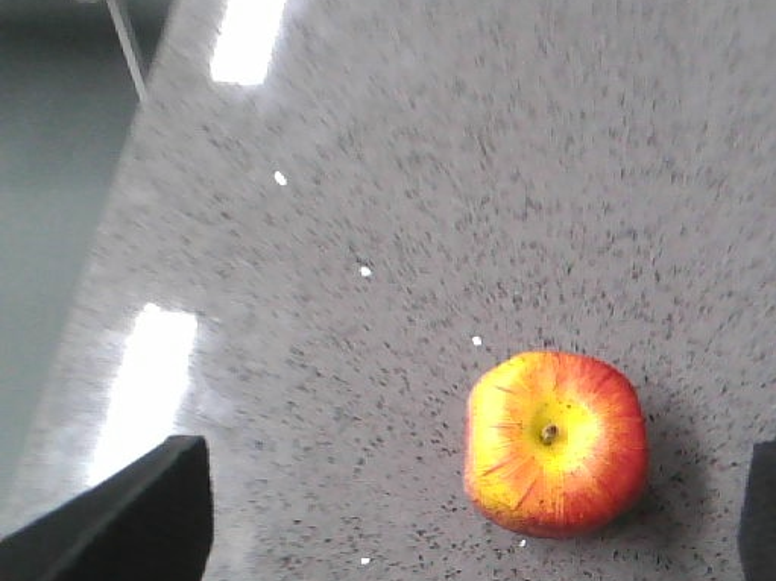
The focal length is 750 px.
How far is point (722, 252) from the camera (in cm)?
35.8
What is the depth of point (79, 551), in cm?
8.1
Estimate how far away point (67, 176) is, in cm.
136.6
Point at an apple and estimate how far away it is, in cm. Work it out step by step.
Location: (555, 425)
Edge pixels: (553, 535), (561, 352)
Span in pixels = √((561 - 553)² + (535 - 352)²) = 183 px
Actual span ≈ 6.5 cm
Distance from the camera = focal length · actual span / span in pixels = 750 · 6.5 / 183 = 26.6 cm
